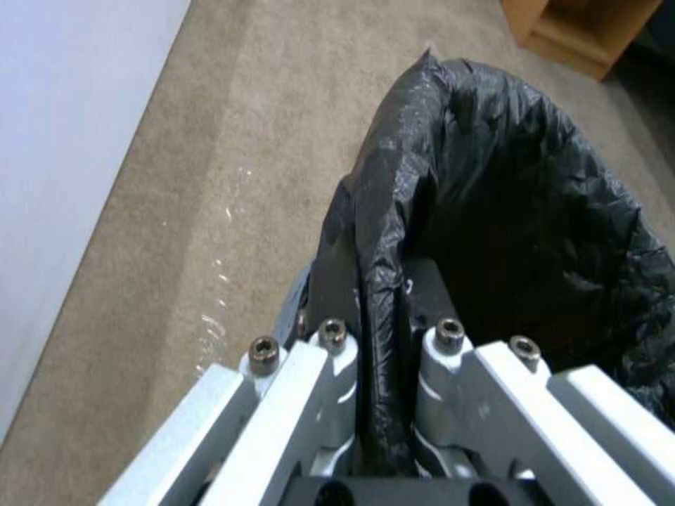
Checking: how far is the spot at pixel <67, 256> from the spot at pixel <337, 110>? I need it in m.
0.588m

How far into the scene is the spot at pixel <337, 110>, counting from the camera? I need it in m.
0.840m

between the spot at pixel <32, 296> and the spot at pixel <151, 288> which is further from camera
The spot at pixel <151, 288>

